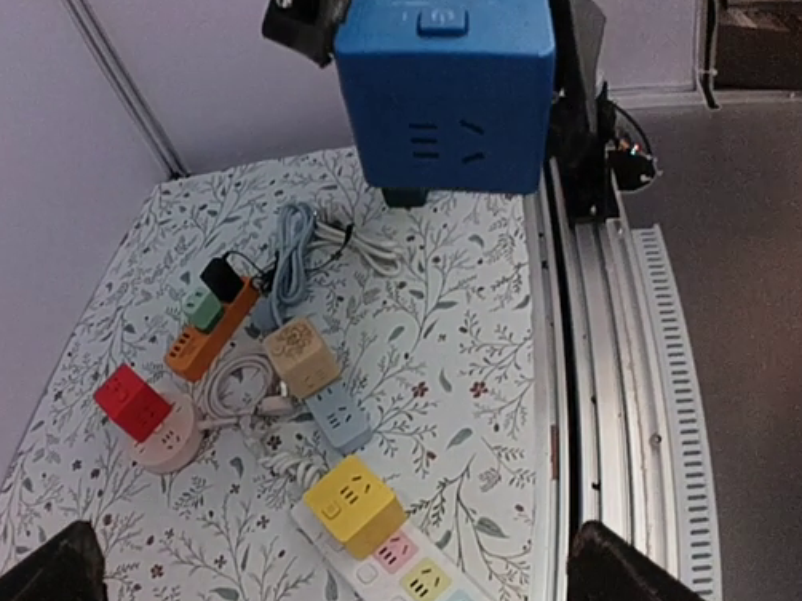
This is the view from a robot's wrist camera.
For the beige cube at <301, 357>, the width is 5.4 cm.
The 3D distance between the yellow cube at <350, 501> and the beige cube at <301, 357> comes to 16.5 cm.
In this photo, of the yellow cube at <350, 501> and the beige cube at <301, 357>, the more distant one is the beige cube.
